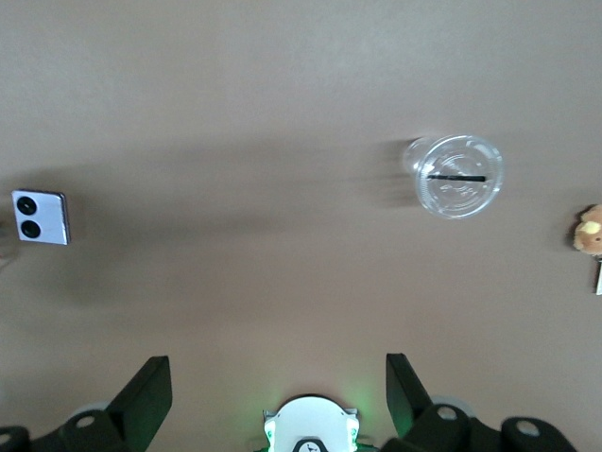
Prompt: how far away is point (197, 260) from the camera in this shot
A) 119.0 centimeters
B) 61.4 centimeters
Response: B

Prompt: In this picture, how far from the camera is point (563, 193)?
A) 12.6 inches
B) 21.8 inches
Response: B

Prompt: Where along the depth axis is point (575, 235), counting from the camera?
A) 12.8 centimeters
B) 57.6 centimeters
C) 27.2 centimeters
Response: B

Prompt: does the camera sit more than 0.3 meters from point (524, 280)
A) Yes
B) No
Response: A

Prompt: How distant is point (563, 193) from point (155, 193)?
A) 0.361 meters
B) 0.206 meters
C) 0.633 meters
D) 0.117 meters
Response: C

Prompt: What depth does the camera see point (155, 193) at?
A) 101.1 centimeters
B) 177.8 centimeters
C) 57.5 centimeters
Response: C

